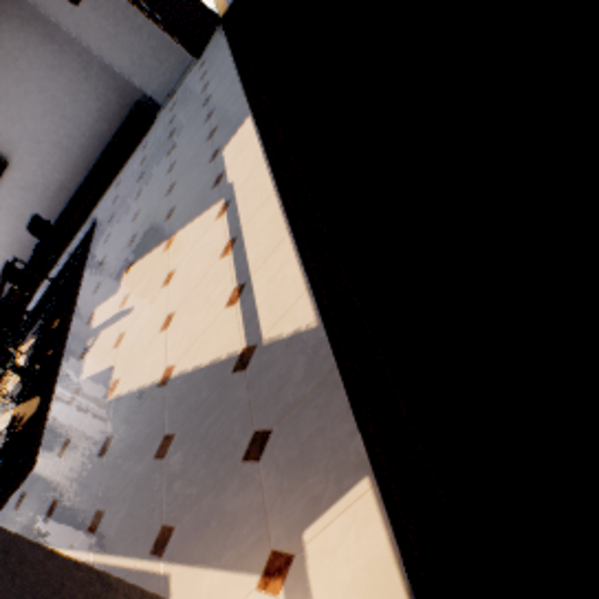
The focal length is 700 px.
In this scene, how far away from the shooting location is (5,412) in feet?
29.0

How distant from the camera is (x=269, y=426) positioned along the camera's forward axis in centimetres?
317

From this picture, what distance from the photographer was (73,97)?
39.7 ft

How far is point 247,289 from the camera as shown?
4371 mm

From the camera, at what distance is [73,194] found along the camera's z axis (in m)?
12.8

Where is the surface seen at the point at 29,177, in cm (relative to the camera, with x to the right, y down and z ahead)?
(-478, -204, 1254)

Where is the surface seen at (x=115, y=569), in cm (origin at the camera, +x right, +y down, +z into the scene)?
(-100, 147, 359)

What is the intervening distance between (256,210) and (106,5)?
300 inches

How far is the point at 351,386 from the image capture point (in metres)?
2.82

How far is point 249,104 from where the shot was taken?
7040mm

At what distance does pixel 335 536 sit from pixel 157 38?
10606 millimetres

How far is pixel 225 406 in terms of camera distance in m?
3.67

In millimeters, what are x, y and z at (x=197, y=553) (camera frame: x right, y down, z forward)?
(-468, 1158, 3017)

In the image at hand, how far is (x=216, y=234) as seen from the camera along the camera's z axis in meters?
5.57
